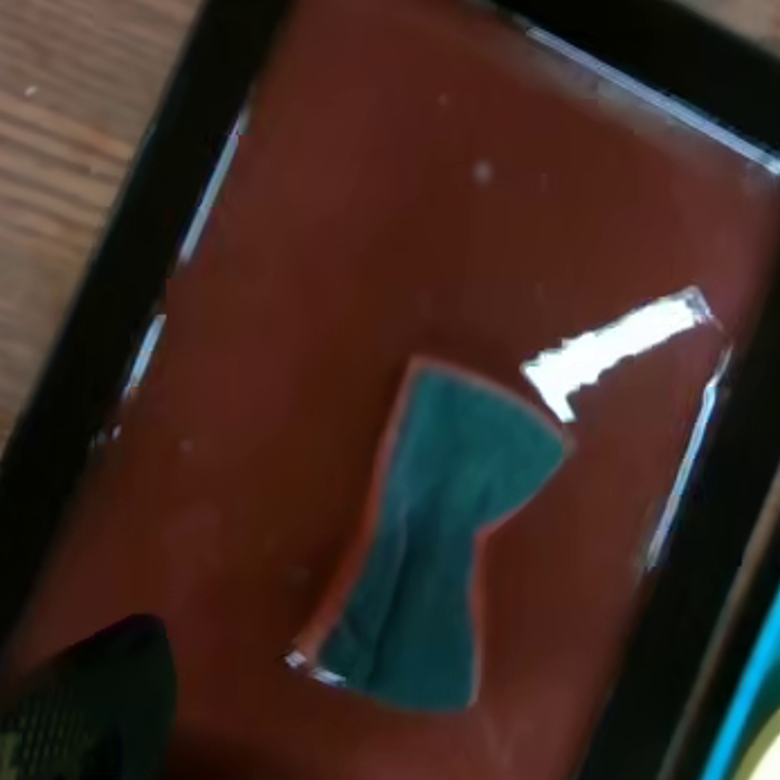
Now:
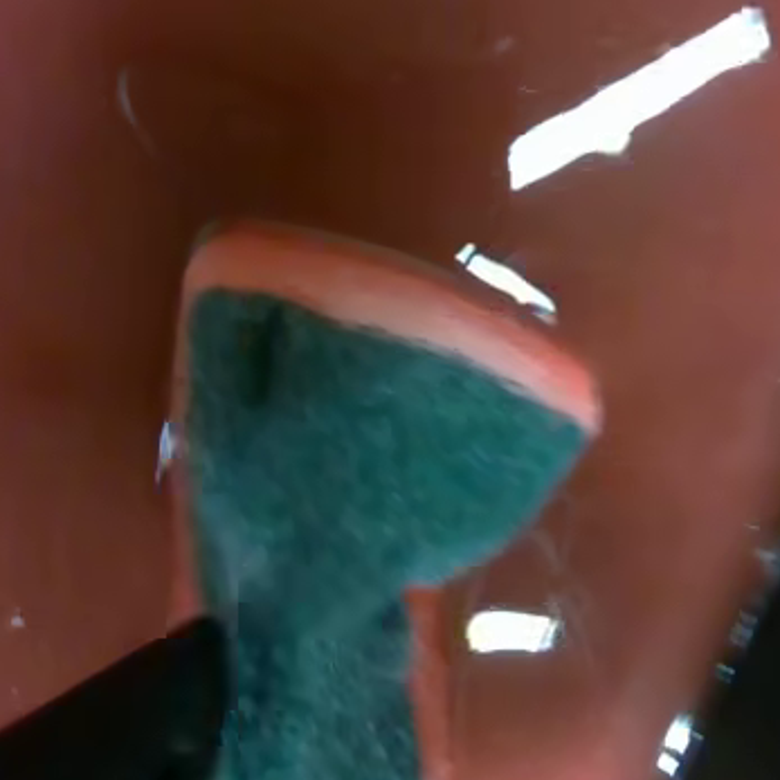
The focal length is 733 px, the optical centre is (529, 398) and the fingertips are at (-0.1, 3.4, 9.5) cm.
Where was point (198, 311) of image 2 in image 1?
[417, 373]
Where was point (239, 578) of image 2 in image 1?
[406, 507]
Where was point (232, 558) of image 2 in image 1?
[405, 497]
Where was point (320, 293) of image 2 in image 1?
[467, 378]
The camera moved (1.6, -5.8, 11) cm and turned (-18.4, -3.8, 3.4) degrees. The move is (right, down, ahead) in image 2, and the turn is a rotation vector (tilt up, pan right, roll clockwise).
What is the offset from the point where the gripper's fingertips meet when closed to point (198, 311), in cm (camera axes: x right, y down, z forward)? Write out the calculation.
Match in image 1: (417, 373)
Lens distortion: small
Corrected for the turn = (417, 373) rotated by (18.4, 3.8, -3.4) degrees = (452, 133)
Parallax in x = 452 − 198 = 254 px
Pixels from centre = 452 − 529 = -77 px
Depth = (focal length × move right − pixels from centre × move ahead) / parallax = (733 × 1.6 − (-77) × 11) / 254 = (1172.8 − (-847)) / 254 = 2019.8 / 254 = 8.0 cm
Right of the camera = (x − centre x) × depth / focal length = (198 − 529) × 8.0 / 733 = -3.6 cm
Down from the camera = (y − centre y) × depth / focal length = (311 − 398) × 8.0 / 733 = -0.9 cm
Offset = (right, down, depth) − fingertips = (-3.6, -0.9, 8.0) − (-0.1, 3.4, 9.5) = (-3.5, -4.3, -1.5) cm
If I closed now, would that point be between the fingertips? no
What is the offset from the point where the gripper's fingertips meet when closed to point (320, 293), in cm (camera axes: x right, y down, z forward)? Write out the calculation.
Match in image 1: (467, 378)
Lens distortion: small
Corrected for the turn = (467, 378) rotated by (18.4, 3.8, -3.4) degrees = (505, 135)
Parallax in x = 505 − 320 = 185 px
Pixels from centre = 505 − 529 = -24 px
Depth = (focal length × move right − pixels from centre × move ahead) / parallax = (733 × 1.6 − (-24) × 11) / 185 = (1172.8 − (-264)) / 185 = 1436.8 / 185 = 7.8 cm
Right of the camera = (x − centre x) × depth / focal length = (320 − 529) × 7.8 / 733 = -2.2 cm
Down from the camera = (y − centre y) × depth / focal length = (293 − 398) × 7.8 / 733 = -1.1 cm
Offset = (right, down, depth) − fingertips = (-2.2, -1.1, 7.8) − (-0.1, 3.4, 9.5) = (-2.1, -4.5, -1.7) cm
If I closed now, would that point be between the fingertips? no
